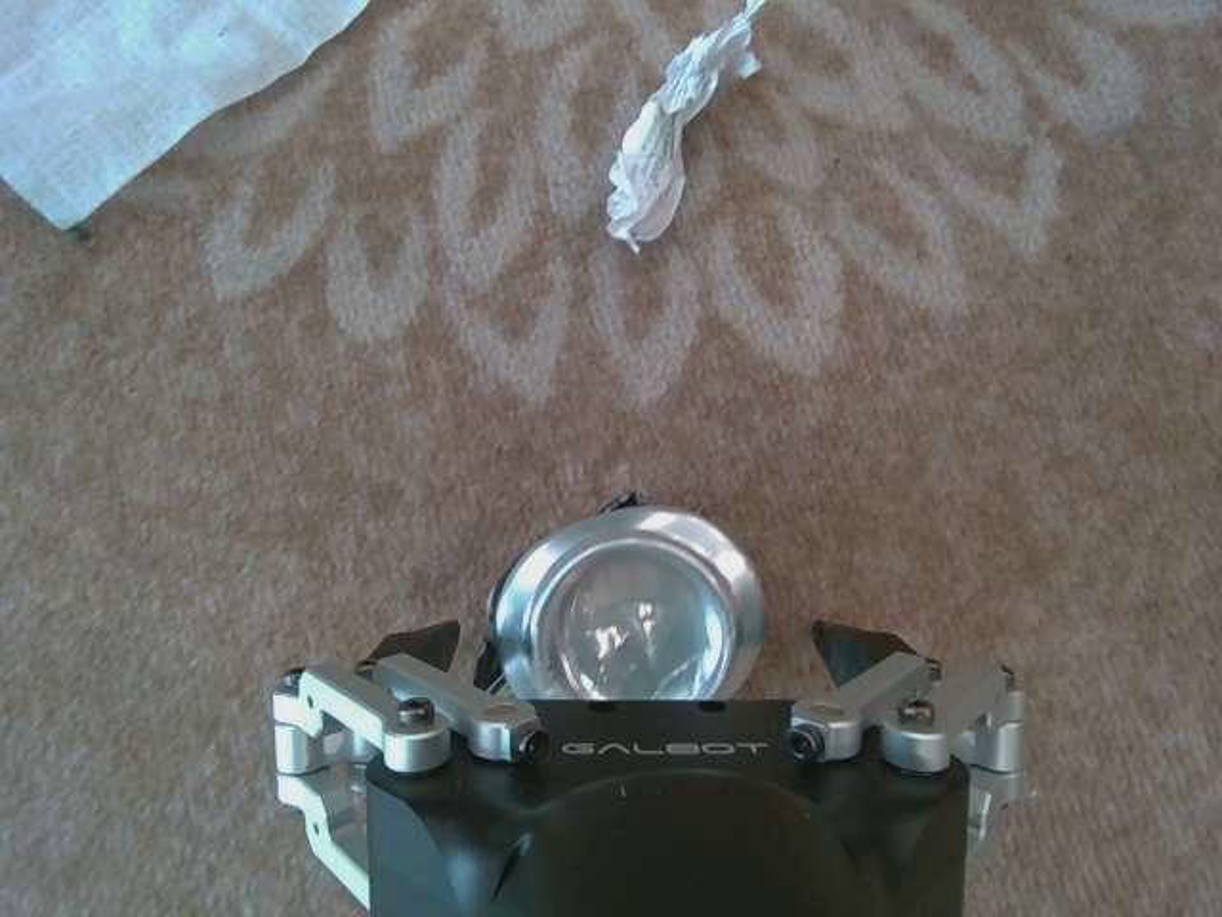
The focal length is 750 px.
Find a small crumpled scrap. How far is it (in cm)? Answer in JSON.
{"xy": [671, 134], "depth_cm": 24.2}
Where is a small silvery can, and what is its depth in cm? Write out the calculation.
Position in the image: (632, 616)
Endpoints: (489, 602), (762, 602)
Span in pixels = 762 - 489 = 273 px
Physical span ≈ 7.0 cm
Distance from the camera = focal length · physical span / span in pixels = 750 · 7.0 / 273 = 19.2 cm
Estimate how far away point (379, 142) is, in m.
0.255
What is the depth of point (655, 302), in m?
0.244
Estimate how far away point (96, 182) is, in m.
0.249
